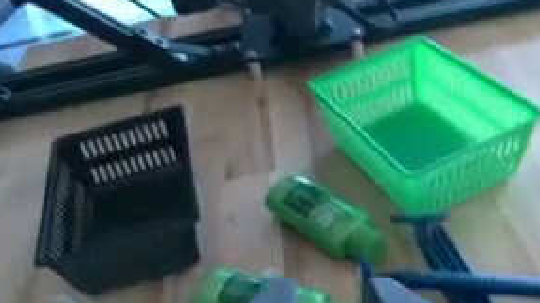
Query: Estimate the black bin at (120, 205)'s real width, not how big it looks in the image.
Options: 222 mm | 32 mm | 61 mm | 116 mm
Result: 116 mm
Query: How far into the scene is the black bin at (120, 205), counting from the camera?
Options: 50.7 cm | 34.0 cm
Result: 50.7 cm
